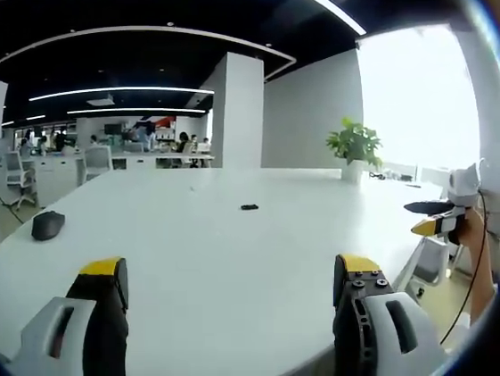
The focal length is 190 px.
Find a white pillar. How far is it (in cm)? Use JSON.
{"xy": [237, 79], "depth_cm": 305.0}
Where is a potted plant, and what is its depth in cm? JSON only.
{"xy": [354, 144], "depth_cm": 86.6}
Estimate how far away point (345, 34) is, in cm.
178.3
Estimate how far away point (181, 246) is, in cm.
25.6
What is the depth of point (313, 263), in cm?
21.6
